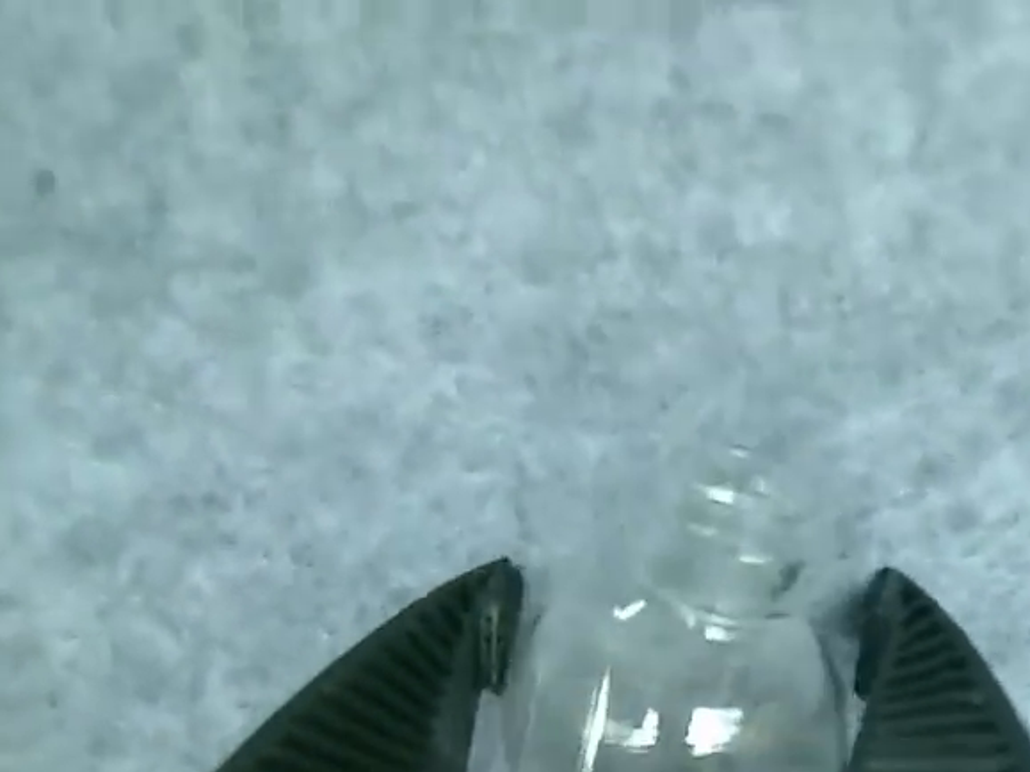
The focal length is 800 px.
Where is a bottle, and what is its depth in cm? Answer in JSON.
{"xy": [623, 694], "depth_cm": 11.5}
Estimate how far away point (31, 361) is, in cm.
10.4
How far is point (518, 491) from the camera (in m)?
0.110
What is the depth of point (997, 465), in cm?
10.7
